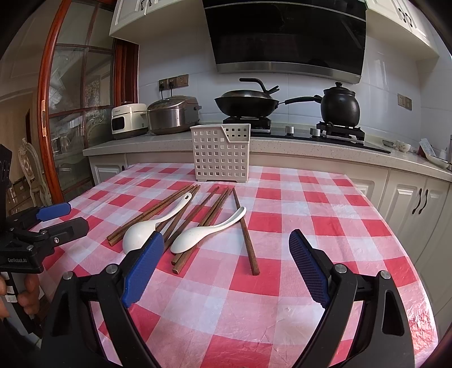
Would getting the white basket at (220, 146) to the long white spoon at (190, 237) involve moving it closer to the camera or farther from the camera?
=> closer
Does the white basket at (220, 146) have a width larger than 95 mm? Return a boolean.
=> true
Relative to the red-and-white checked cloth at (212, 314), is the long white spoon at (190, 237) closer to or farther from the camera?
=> farther
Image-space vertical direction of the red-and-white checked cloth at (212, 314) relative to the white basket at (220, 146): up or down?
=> down
